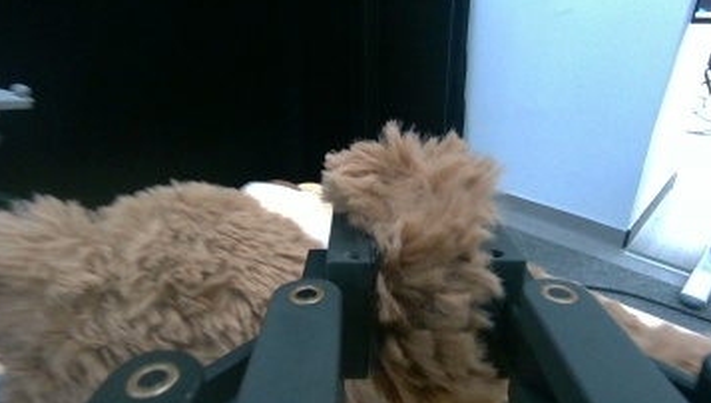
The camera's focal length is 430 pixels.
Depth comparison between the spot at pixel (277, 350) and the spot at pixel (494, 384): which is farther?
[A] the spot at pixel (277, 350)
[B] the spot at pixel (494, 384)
B
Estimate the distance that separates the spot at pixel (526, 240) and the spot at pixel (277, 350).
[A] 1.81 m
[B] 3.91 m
A
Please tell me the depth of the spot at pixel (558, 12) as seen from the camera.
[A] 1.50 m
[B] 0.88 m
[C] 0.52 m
A
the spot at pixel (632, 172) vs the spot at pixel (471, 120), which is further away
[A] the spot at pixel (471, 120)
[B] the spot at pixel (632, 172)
A
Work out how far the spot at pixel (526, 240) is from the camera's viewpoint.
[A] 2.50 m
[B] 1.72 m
B
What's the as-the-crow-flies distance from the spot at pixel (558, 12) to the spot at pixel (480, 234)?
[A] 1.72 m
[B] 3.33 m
A
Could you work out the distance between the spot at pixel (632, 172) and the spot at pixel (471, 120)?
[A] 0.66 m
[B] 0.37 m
A
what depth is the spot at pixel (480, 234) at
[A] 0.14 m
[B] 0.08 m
B
